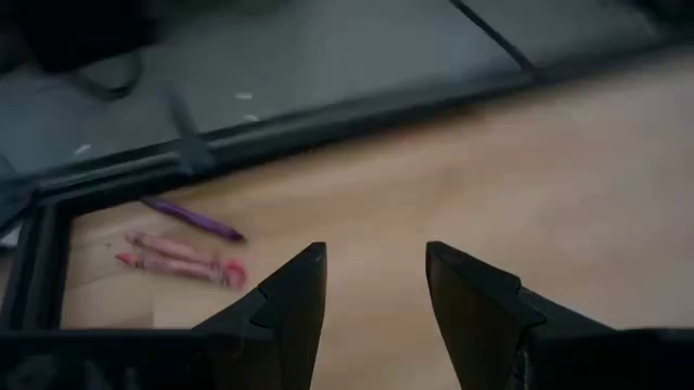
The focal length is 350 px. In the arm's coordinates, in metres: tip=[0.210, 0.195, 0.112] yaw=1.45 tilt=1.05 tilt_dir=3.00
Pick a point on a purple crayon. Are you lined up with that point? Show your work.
Purple crayon: pixel (169, 209)
Spot straight below the gripper: (361, 364)
Offset right in the image ≈ -0.142 m
Offset up in the image ≈ 0.107 m
Image right, in the arm's axes = (cos(yaw), sin(yaw)) = (cos(1.45), sin(1.45)) = (0.121, 0.993)
Image up, in the arm's axes = (-sin(yaw), cos(yaw)) = (-0.993, 0.121)
Move = offset right × image right + offset up × image up = -0.142 × (0.121, 0.993) + 0.107 × (-0.993, 0.121) = (-0.123, -0.128) m
Goal = tip + move = (0.210, 0.195) + (-0.123, -0.128) = (0.087, 0.067) m
Length of the move = √((-0.123)² + (-0.128)²) = 0.178 m
Lined up (within 0.02 m)? 0.178 ≥ 0.02, so no
